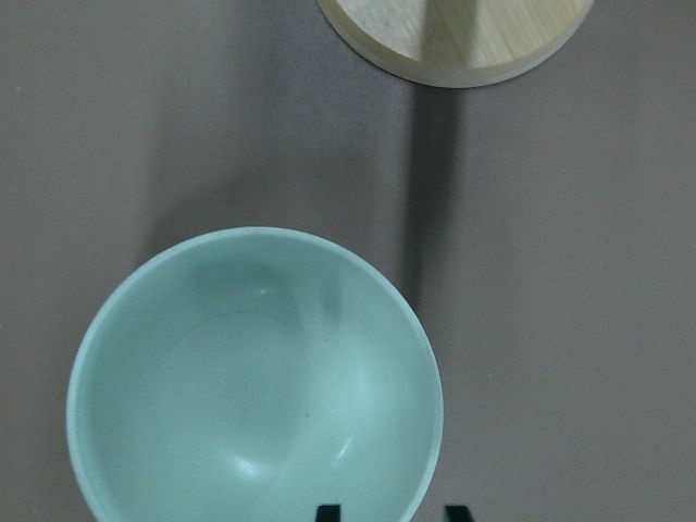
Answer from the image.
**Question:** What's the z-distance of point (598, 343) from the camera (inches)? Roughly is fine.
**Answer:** Close to 10 in.

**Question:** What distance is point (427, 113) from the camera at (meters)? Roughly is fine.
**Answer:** Maybe 0.25 m.

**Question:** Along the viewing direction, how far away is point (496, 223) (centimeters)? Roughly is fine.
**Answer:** It's 25 cm away.

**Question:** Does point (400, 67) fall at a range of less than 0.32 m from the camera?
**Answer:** Yes

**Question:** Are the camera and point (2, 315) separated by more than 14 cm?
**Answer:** Yes

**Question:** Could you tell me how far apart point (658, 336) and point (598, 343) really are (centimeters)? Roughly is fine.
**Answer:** The distance is about 3 cm.

